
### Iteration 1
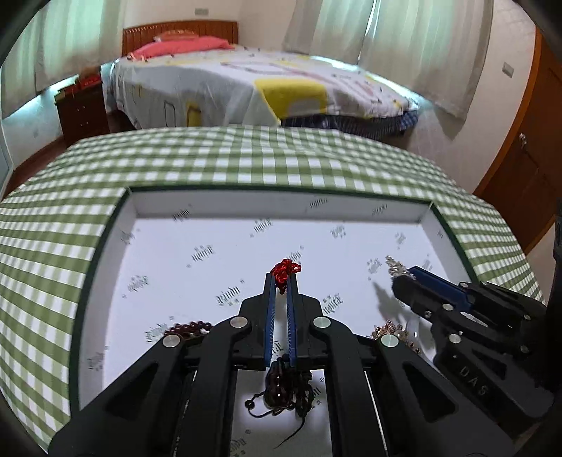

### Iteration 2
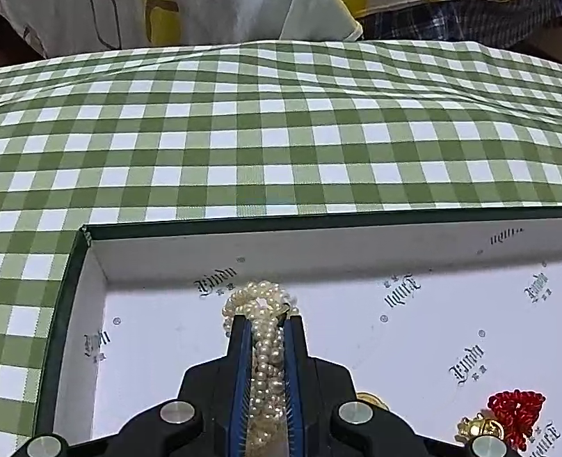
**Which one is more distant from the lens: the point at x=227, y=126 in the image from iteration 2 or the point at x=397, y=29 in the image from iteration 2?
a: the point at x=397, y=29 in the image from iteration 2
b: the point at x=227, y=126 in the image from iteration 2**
a

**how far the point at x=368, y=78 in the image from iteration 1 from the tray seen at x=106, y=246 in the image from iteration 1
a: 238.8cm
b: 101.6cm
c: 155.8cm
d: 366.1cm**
c

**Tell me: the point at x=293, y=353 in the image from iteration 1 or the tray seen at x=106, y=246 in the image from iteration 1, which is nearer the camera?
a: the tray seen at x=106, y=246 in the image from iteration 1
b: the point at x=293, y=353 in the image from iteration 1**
b

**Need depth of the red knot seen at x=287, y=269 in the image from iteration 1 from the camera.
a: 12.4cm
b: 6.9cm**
a

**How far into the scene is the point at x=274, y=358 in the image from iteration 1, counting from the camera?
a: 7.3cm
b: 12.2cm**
b

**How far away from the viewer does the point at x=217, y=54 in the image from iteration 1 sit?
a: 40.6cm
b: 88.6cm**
b

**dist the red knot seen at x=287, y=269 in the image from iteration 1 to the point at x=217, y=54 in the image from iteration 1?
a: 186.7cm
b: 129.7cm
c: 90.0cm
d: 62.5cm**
b

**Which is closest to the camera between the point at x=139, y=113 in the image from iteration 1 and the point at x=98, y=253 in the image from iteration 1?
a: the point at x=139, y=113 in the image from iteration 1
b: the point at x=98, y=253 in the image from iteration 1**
b

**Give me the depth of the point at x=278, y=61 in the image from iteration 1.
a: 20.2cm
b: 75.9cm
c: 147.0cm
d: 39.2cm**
b

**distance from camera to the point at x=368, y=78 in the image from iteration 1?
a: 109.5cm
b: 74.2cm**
a

